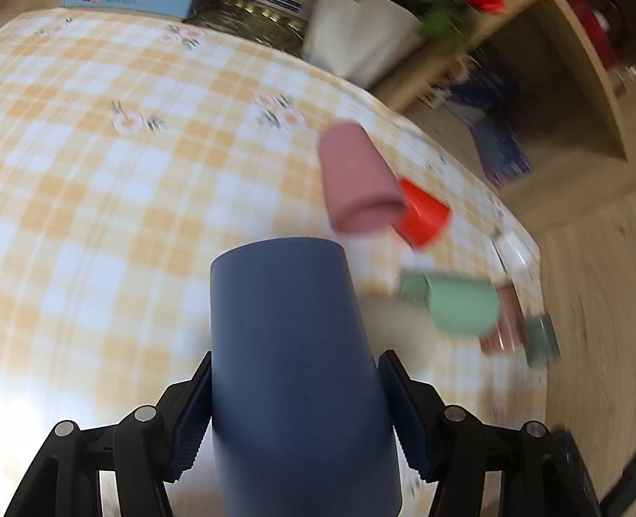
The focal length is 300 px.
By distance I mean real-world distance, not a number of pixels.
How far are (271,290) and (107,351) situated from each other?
0.153 m

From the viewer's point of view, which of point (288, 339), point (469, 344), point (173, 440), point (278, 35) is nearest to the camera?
point (173, 440)

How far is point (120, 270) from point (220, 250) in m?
0.081

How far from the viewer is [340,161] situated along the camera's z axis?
0.868 feet

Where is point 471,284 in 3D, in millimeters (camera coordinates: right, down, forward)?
(161, 24, 283)

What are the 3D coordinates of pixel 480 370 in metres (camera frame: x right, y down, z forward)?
(0.230, 0.151, 0.353)

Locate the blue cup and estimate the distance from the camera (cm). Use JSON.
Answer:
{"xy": [296, 391], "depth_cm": 7.9}

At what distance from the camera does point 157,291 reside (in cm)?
19.2

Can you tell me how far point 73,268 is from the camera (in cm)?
16.2

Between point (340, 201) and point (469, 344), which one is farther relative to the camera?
point (469, 344)

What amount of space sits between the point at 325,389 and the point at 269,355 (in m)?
0.019

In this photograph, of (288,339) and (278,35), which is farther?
(278,35)

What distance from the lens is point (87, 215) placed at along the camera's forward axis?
0.178 m

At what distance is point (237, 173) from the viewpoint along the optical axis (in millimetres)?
259

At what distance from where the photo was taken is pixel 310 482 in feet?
0.217

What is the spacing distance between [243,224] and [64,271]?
0.151m

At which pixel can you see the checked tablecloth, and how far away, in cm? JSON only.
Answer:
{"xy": [58, 207], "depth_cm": 16.5}

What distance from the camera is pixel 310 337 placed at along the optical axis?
8.7 centimetres

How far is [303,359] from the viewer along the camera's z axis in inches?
3.30
